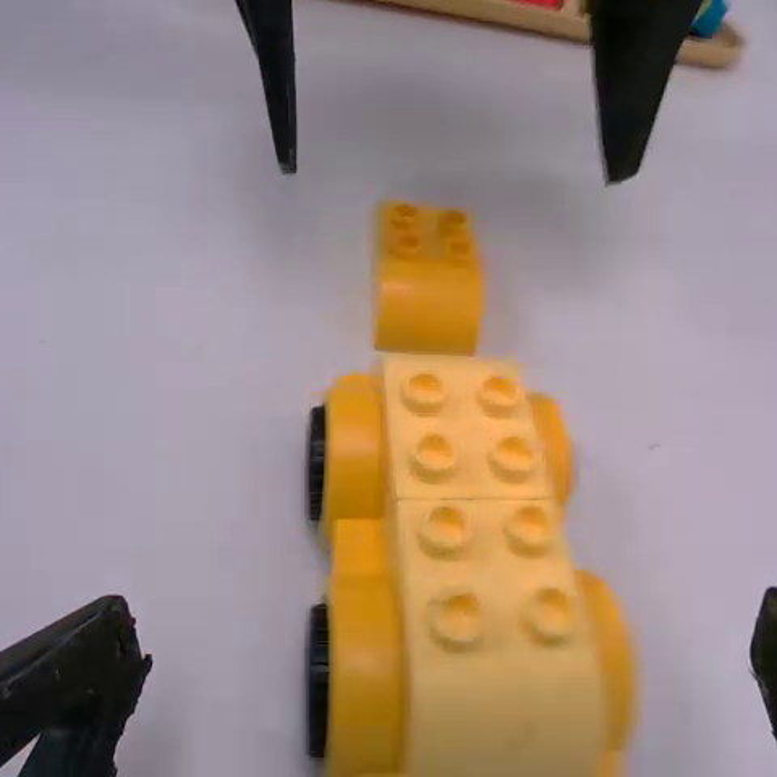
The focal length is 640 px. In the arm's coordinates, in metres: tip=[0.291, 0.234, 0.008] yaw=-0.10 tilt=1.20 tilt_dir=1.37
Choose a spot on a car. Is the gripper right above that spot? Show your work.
Car: pixel (481, 633)
Going straight down, the gripper lands at: (436, 647)
Offset right in the image: about 0.008 m
Offset up in the image: about 0.003 m
Image right, in the arm's axes = (cos(yaw), sin(yaw)) = (cos(-0.10), sin(-0.10)) = (0.995, -0.100)
Image up, in the arm's axes = (-sin(yaw), cos(yaw)) = (0.100, 0.995)
Move = offset right * image right + offset up * image up = 0.008 * (0.995, -0.100) + 0.003 * (0.100, 0.995) = (0.008, 0.002) m
New position = tip + move = (0.291, 0.234) + (0.008, 0.002) = (0.299, 0.236) m
Distance to move = sqrt(0.008^2 + 0.002^2) = 0.008 m
Lined up (within 0.02 m)? 0.008 < 0.02, so yes
